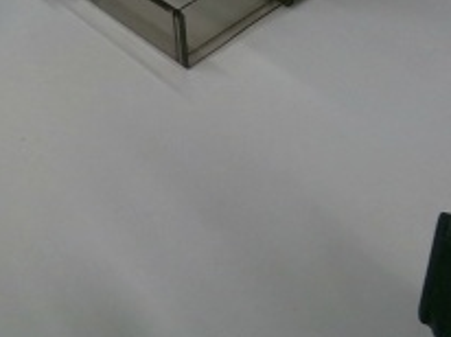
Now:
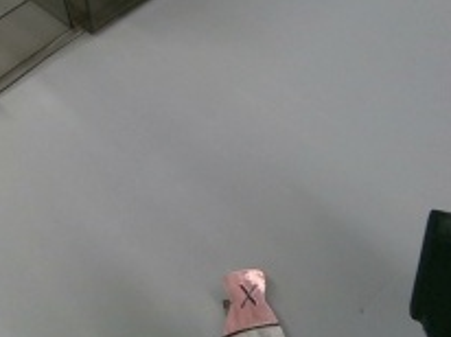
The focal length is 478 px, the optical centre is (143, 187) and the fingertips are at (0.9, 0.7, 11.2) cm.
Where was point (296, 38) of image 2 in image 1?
out of view
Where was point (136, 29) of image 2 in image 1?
[330, 4]
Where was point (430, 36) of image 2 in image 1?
out of view
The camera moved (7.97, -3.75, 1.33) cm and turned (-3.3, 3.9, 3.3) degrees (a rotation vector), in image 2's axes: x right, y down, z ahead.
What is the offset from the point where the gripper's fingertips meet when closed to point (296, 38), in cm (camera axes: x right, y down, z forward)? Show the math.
Match in image 1: out of view, so can't triangulate
Depth: about 22.7 cm
Right of the camera = (x - centre x) * depth / focal length = (296 - 143) * 22.7 / 478 = 7.3 cm
Down from the camera = (y - centre y) * depth / focal length = (38 - 187) * 22.7 / 478 = -7.1 cm
From the fingertips = (right, down, depth) - fingertips = (7.3, -7.1, 22.7) - (0.9, 0.7, 11.2) = (6.4, -7.8, 11.5) cm
Would the fingertips close on that exact spot? no
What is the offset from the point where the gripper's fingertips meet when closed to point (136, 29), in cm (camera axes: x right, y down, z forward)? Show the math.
Match in image 1: (330, 4)
Lens distortion: small
With the camera's turn undone = (330, 4) rotated by (3.3, -3.9, -3.3) degrees = (286, -33)
Parallax in x = 286 - 136 = 150 px
Pixels from centre = 286 - 143 = 143 px
Depth = (focal length * move right - pixels from centre * move ahead) / parallax = (478 * 7.97 - 143 * 1.33) / 150 = (3809.66 - 190.19) / 150 = 3619.47 / 150 = 24.1 cm
Right of the camera = (x - centre x) * depth / focal length = (136 - 143) * 24.1 / 478 = -0.4 cm
Down from the camera = (y - centre y) * depth / focal length = (29 - 187) * 24.1 / 478 = -8.0 cm
From the fingertips = (right, down, depth) - fingertips = (-0.4, -8.0, 24.1) - (0.9, 0.7, 11.2) = (-1.3, -8.7, 12.9) cm
Would the fingertips close on that exact spot? no
